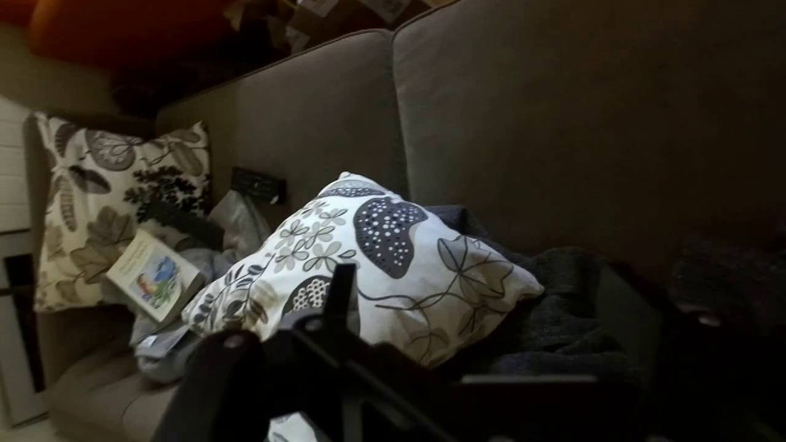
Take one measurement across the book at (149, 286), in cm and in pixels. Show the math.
True span ~ 14.7 cm
Opposite edges: (133, 310), (175, 251)
Span in pixels = sqrt((175 - 133)**2 + (310 - 251)**2) = 72 px
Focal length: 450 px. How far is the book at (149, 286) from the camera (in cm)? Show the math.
Depth = focal length * true span / span in pixels = 450 * 14.7 / 72 = 91.9 cm
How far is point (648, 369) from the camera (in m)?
0.131
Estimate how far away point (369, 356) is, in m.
0.095
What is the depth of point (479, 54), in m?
0.693
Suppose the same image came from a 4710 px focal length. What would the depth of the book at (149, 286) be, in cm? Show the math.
Depth = focal length * true span / span in pixels = 4710 * 14.7 / 72 = 961.6 cm
